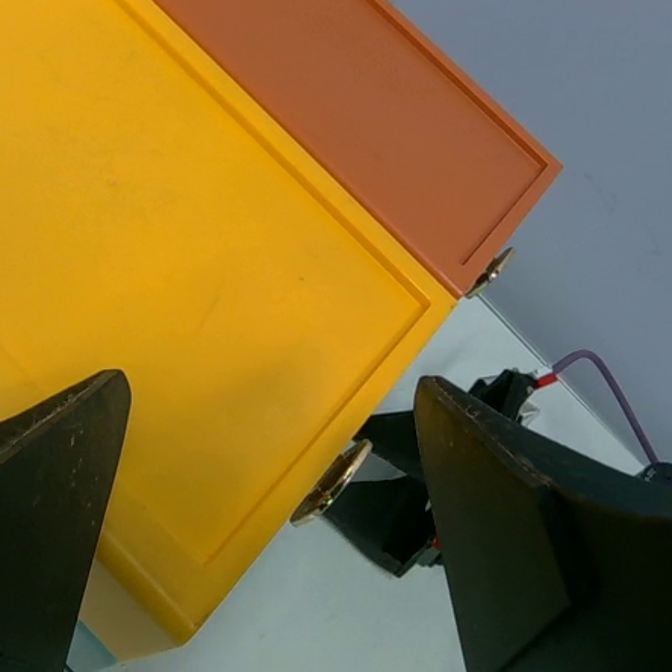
From the tips of the fingers, how far is it to the yellow drawer located at (58, 202)? I need it in inches. Roughly is fine. Leave out the unit. Answer: 4
